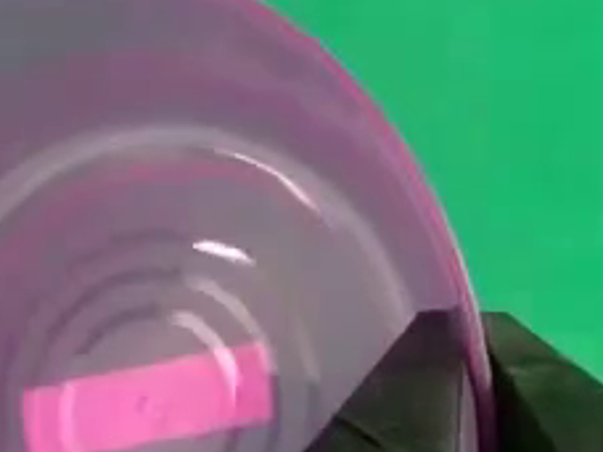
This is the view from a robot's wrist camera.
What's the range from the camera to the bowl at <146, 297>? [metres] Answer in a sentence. Seen from the camera, the bowl at <146, 297> lies at a depth of 0.134 metres.
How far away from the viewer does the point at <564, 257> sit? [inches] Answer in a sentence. The point at <564, 257> is at a depth of 8.3 inches.
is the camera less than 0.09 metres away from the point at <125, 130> No.
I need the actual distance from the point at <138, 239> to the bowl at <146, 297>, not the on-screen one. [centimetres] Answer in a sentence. The actual distance between the point at <138, 239> and the bowl at <146, 297> is close to 0.9 centimetres.
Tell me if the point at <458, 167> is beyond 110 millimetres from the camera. Yes.
